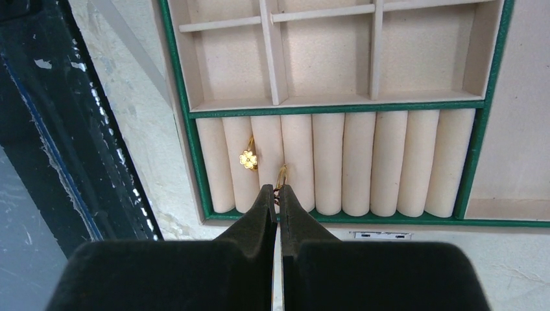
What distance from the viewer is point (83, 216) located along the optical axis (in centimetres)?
26.5

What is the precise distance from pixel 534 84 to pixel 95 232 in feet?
1.152

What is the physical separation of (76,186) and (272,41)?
0.234 meters

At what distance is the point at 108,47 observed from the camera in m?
0.203

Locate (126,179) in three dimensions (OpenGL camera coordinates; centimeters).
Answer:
(-13.5, -1.6, -24.6)

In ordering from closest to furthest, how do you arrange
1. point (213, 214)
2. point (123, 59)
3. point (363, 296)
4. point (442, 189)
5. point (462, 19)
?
point (363, 296)
point (462, 19)
point (442, 189)
point (213, 214)
point (123, 59)

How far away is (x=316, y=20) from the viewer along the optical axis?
0.455 feet

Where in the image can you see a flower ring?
[248, 159]

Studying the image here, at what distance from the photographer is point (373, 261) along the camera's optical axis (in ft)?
0.106

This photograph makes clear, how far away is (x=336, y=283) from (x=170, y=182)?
0.235m

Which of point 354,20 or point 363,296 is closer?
point 363,296

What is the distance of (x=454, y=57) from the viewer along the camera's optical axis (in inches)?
5.32

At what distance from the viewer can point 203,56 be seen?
15.5 cm

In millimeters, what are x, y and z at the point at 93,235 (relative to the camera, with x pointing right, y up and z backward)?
(-184, -74, -274)

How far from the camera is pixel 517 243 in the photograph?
0.217 meters

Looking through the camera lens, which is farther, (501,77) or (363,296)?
(501,77)

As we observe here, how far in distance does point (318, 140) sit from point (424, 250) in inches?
4.69

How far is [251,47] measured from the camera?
150 millimetres

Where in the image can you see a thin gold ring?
[283, 172]
